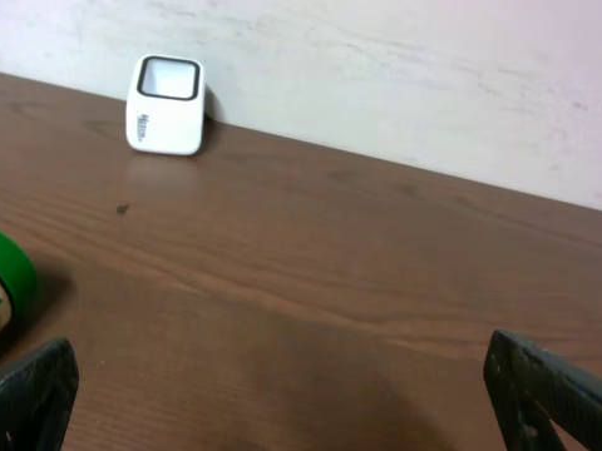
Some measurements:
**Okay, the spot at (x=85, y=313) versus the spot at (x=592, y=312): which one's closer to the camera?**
The spot at (x=85, y=313).

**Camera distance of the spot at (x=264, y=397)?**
About 25.2 centimeters.

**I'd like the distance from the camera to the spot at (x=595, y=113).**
About 52.2 centimeters.

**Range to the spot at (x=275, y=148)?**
About 55.3 centimeters.

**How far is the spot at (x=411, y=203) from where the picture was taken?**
About 49.8 centimeters.

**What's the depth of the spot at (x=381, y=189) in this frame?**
About 51.4 centimeters.

